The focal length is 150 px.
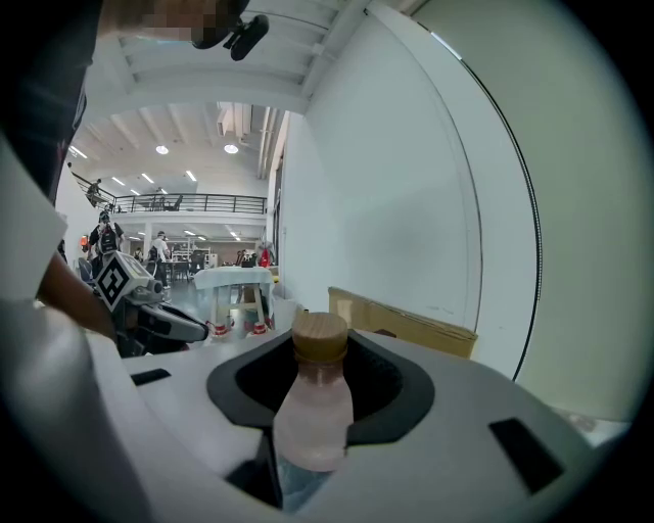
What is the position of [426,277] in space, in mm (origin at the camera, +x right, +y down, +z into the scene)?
(237, 47, 321)

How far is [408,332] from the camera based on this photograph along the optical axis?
0.323 metres

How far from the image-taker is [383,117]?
1.362 ft

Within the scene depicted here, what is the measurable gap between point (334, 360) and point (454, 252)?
1.055ft

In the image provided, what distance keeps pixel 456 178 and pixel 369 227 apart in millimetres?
303

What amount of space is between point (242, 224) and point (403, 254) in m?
6.902

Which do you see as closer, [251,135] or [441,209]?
[441,209]

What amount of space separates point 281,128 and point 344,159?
4510mm

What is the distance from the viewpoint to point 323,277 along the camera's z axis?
85.6 centimetres

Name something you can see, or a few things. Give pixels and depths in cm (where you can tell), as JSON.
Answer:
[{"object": "round wooden cap", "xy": [319, 336], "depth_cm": 8.6}, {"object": "small pale pink bottle", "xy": [313, 409]}]

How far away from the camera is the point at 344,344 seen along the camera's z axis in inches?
3.53

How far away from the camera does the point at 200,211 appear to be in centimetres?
529.5

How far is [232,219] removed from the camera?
5.848 meters

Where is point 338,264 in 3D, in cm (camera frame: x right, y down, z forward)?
(6.2, 3.1, 70.7)

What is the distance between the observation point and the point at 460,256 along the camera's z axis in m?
0.250

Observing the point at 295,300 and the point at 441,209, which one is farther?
the point at 295,300

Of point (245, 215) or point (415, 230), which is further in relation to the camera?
point (245, 215)

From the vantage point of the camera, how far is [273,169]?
5653mm
